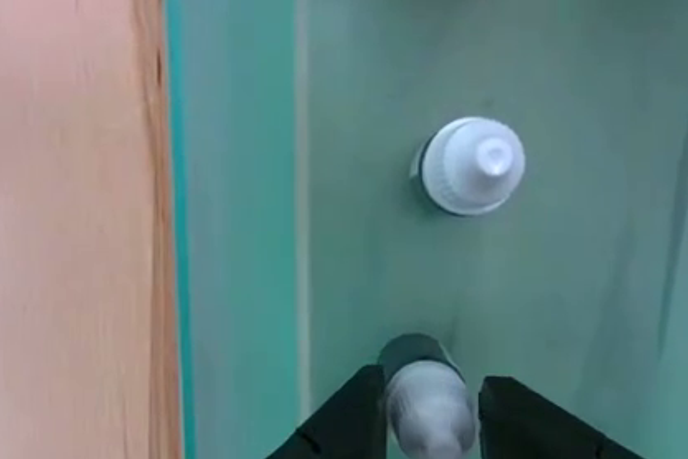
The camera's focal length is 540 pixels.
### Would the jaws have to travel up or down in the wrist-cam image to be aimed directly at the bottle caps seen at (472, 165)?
up

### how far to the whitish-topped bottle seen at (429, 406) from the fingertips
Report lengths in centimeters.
0.9 centimetres

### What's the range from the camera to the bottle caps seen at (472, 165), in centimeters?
8.7 centimetres

